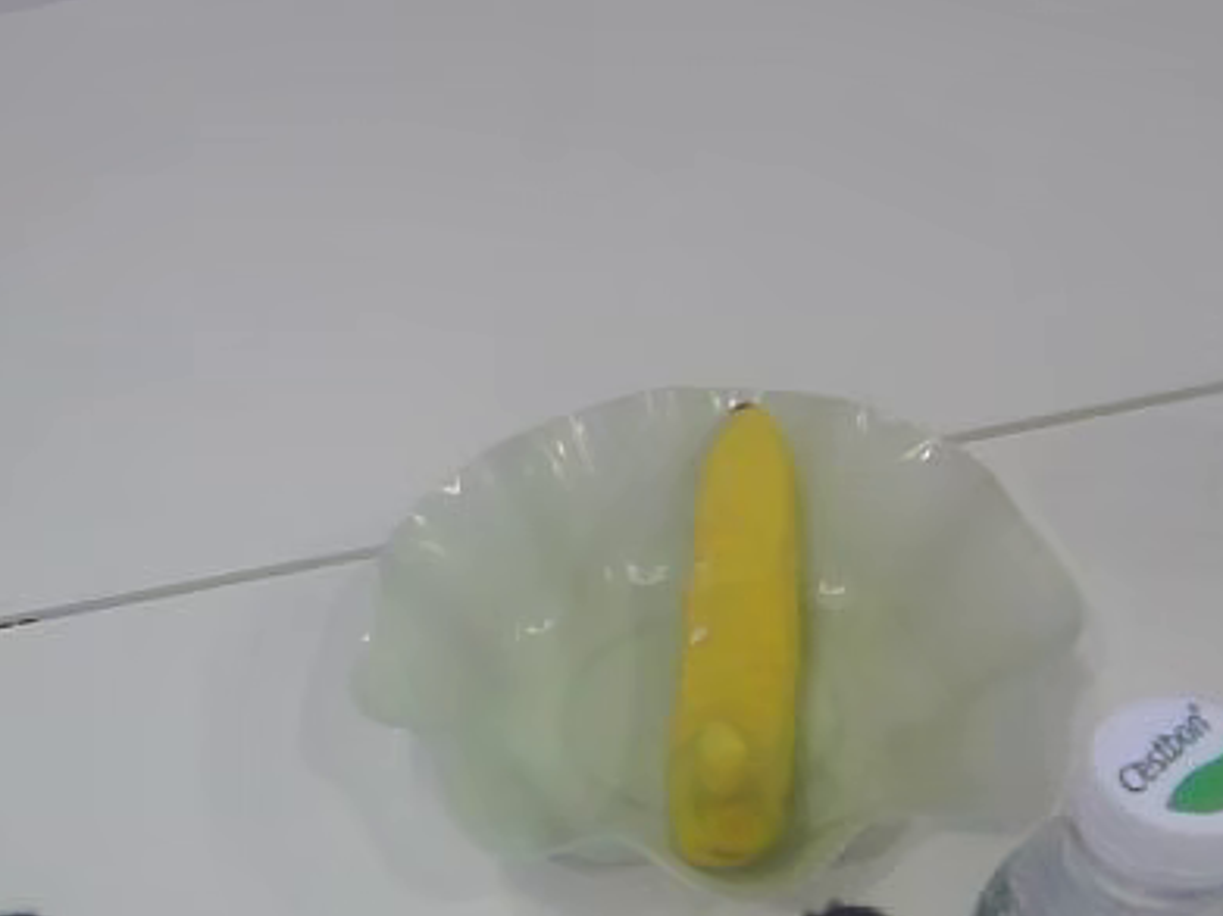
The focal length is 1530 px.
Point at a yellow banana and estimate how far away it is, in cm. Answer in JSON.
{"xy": [730, 758], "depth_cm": 39.2}
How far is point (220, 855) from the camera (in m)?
0.511
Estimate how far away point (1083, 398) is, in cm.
59.3
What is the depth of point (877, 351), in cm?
63.4
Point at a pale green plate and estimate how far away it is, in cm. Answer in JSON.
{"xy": [523, 651], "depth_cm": 53.9}
